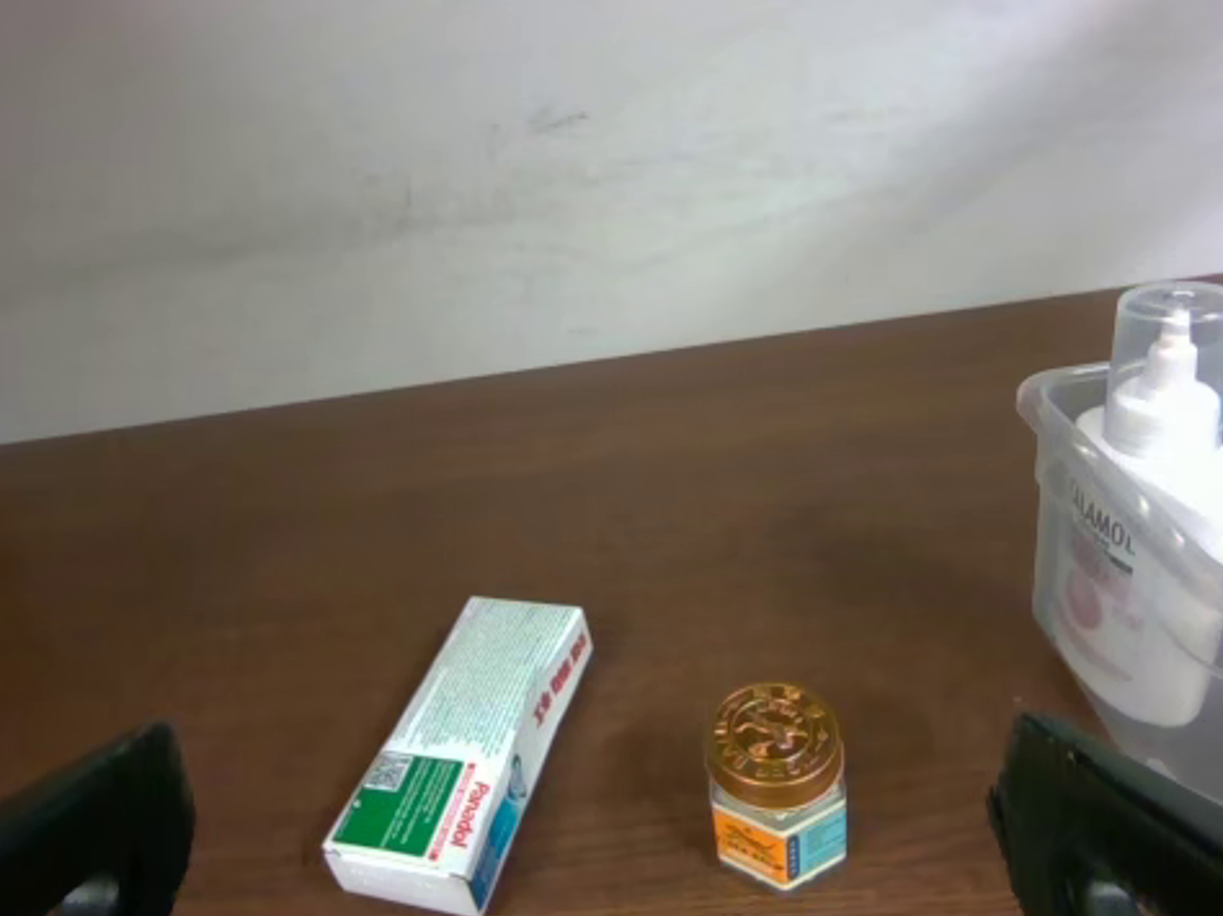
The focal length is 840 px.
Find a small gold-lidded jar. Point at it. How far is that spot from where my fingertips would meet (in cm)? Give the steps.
Where the fingertips would meet: at (594, 763), depth ≈ 9.5 cm
Small gold-lidded jar: at (772, 736), depth ≈ 24.0 cm
Forward = object depth − fingertip depth = 24.0 − 9.5 = 14.5 cm
Right of the fingertips ≈ 5.0 cm
Down from the fingertips ≈ 4.4 cm
Distance = √(forward² + right² + down²) = √(14.5² + 5.0² + 4.4²) = 16.0 cm
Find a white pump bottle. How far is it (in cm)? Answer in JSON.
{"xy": [1141, 630], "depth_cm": 25.0}
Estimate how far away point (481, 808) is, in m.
0.259
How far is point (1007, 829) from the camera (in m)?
0.094
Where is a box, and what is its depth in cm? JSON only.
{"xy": [419, 842], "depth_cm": 25.2}
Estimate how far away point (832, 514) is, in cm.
41.3
